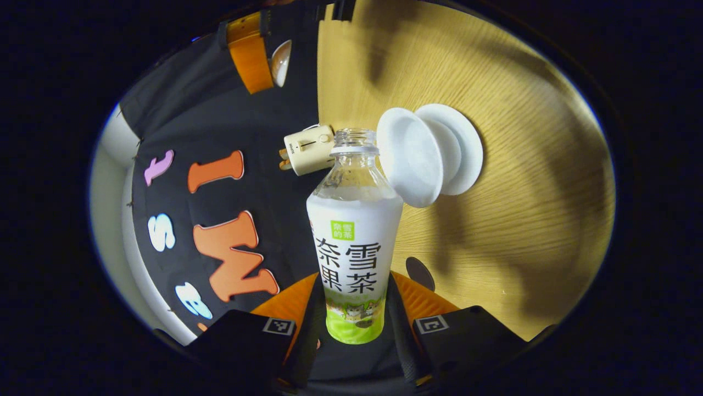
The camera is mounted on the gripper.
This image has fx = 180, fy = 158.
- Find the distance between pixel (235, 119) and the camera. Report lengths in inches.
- About 22.8 in.
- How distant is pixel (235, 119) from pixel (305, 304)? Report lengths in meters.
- About 0.843 m.
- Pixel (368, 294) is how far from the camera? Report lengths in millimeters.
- About 101 mm.
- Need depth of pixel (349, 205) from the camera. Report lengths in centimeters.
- About 8.3 cm.
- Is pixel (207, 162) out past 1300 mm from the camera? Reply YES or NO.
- NO.
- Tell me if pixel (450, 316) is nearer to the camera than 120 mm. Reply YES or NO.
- YES.
